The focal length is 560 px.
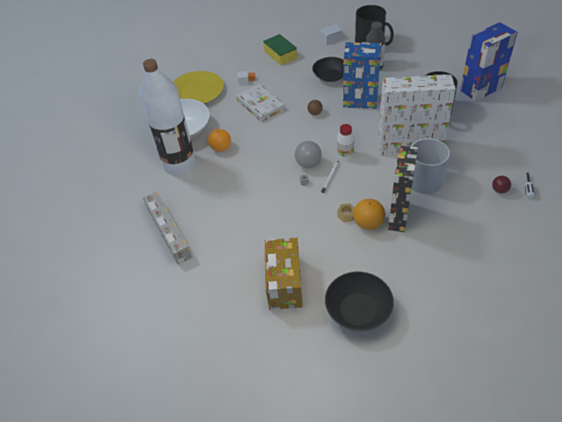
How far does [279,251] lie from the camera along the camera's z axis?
3.816ft

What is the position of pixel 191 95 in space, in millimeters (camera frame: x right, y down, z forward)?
(-262, -339, 1646)

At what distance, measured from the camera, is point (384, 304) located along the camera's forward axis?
113.1 centimetres

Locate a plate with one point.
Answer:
(199, 85)

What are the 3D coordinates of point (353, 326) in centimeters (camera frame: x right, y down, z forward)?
(14.4, 23.0, 111.1)

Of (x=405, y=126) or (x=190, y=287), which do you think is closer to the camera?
(x=190, y=287)

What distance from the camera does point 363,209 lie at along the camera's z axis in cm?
123.7

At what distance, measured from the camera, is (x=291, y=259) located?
45.13 inches

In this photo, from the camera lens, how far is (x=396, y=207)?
1210 millimetres

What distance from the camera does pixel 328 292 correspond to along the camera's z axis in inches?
44.83

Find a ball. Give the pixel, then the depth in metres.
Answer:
[314,107], 1.520 metres

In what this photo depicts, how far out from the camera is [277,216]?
1.32m

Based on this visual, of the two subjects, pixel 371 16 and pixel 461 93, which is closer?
pixel 461 93

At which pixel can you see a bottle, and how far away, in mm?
[166,120], 1304 mm

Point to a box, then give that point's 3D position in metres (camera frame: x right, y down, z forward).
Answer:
(168, 228), at (-0.256, 0.039, 1.271)

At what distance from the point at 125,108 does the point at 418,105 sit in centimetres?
84.5

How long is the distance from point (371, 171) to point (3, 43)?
4.485ft

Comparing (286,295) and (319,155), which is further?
(319,155)

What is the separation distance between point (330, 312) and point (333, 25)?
103.8 cm

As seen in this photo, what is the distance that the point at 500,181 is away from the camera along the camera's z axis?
1.29 m

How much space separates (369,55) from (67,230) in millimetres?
865
